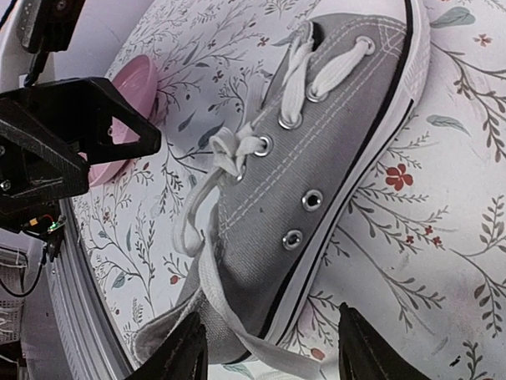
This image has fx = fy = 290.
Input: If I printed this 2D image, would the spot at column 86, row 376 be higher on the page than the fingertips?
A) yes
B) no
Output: B)
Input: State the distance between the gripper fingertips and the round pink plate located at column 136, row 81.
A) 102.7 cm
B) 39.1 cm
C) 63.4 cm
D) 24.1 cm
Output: B)
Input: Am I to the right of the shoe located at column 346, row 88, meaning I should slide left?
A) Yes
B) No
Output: B)
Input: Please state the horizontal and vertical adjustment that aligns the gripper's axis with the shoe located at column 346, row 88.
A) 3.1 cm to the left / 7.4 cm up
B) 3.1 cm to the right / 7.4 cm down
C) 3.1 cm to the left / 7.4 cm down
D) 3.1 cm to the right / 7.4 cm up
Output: D)
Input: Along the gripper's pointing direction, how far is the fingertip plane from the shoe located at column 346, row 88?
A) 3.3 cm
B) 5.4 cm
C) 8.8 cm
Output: B)
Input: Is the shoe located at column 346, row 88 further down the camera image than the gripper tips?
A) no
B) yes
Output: A)
